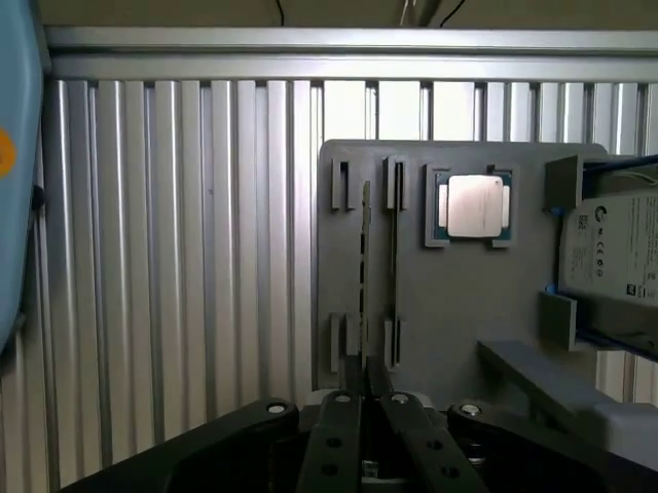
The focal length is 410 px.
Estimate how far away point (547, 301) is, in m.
0.28
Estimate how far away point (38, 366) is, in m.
0.30
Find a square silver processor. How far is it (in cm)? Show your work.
Pixel: (476, 207)
Edge pixels: (477, 175), (477, 237)
Apparent size = 237 - 175 = 62 px
Physical size: about 4.2 cm
Depth = focal length * physical size / apparent size = 410 * 4.2 / 62 = 27.8 cm
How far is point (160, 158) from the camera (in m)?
0.29
